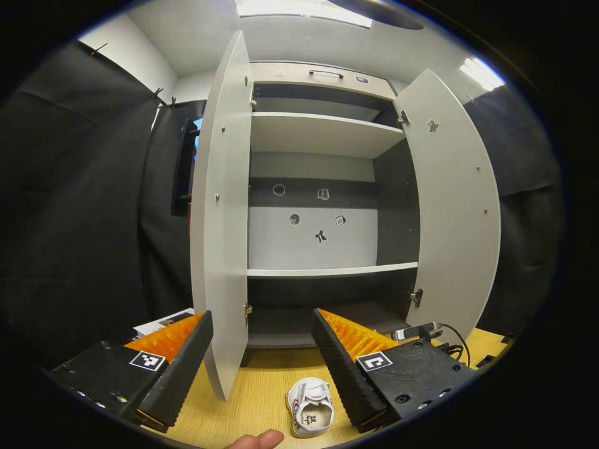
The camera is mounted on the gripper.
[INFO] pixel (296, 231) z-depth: 27.7 inches
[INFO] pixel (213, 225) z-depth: 7.3 inches
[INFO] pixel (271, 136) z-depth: 22.4 inches
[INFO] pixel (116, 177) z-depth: 21.8 inches
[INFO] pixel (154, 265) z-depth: 28.7 inches
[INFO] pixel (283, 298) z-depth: 25.5 inches
